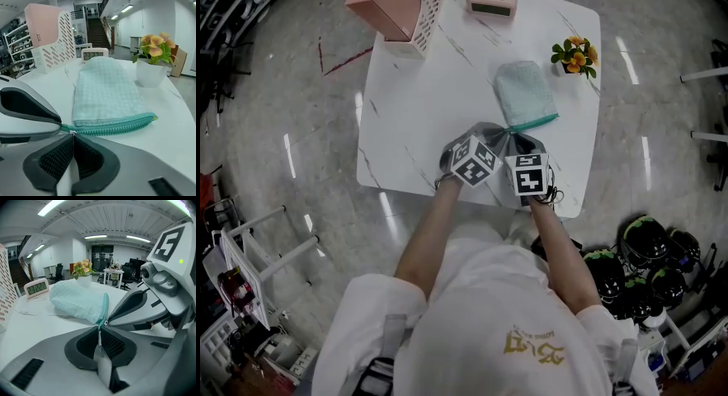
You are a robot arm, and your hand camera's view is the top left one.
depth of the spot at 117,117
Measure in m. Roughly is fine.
approx. 0.12 meters
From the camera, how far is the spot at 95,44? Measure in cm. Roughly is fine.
approx. 391 centimeters
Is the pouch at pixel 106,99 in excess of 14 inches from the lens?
no
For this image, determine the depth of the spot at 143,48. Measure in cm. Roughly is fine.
approx. 18 centimeters
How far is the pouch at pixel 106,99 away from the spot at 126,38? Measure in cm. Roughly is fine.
approx. 514 centimeters
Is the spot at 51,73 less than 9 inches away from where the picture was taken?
no
